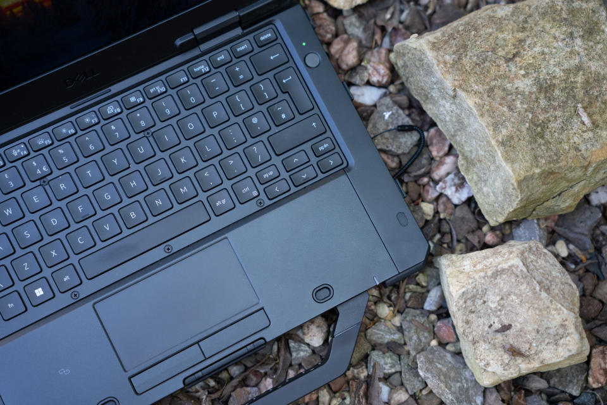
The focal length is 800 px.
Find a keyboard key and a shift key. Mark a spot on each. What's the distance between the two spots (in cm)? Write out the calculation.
Keyboard key: at (144, 240), depth ≈ 54.5 cm
Shift key: at (296, 134), depth ≈ 55.9 cm
Gap in the image plane ≈ 12.7 cm
Depth gap = 55.9 - 54.5 = 1.4 cm
Straight-line distance = √(gap in the image plane² + depth gap²) = √(12.7² + 1.4²) = 12.8 cm
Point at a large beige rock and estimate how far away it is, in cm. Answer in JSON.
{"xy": [513, 311], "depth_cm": 56.6}
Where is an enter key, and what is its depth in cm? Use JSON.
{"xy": [294, 89], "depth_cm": 56.5}
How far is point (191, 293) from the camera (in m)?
0.549
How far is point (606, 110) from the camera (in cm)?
56.4
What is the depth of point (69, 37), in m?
0.528
